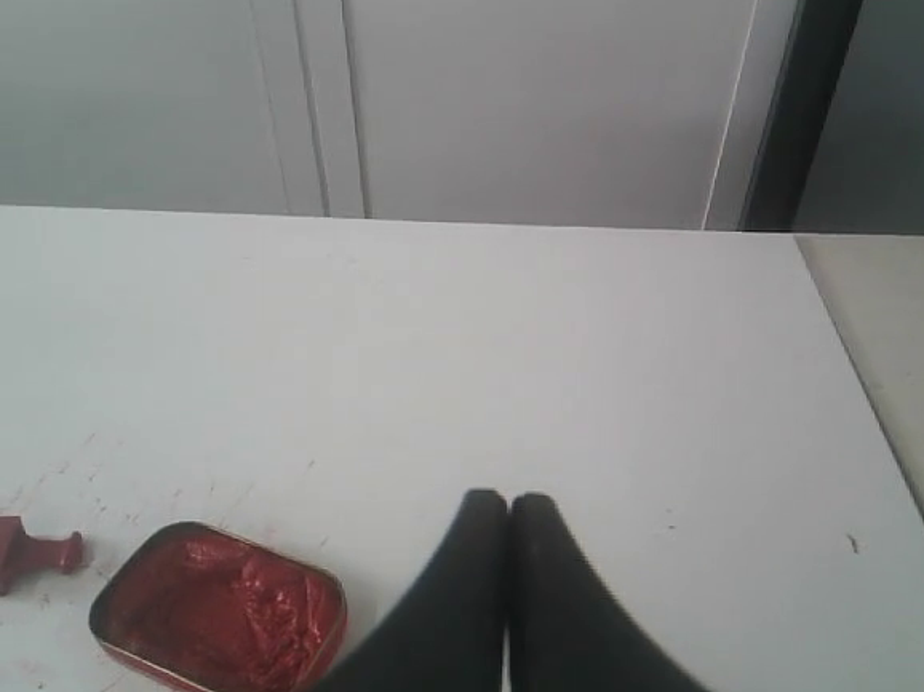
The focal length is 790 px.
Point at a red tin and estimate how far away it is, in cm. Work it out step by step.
Location: (229, 620)
Opposite edges: (185, 691), (253, 544)
Size in the image = √((253 - 185)² + (691 - 544)²) = 162 px
Real size ≈ 8.5 cm
Distance = focal length × real size / size in the image = 790 × 8.5 / 162 = 41.5 cm
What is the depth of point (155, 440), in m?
0.55
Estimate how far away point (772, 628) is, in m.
0.45
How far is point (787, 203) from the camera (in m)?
0.92
